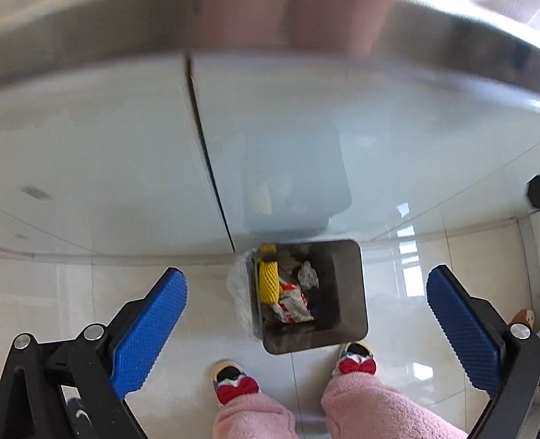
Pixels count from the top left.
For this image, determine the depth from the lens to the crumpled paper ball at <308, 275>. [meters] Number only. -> 0.637
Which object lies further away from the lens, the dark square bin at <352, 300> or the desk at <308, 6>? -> dark square bin
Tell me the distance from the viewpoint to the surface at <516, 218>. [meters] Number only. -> 0.953
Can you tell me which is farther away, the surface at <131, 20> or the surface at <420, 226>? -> surface at <420, 226>
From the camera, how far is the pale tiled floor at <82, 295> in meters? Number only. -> 0.728
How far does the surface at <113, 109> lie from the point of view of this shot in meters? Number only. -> 0.143
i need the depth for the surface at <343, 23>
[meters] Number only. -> 0.085
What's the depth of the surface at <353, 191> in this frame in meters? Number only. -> 0.346
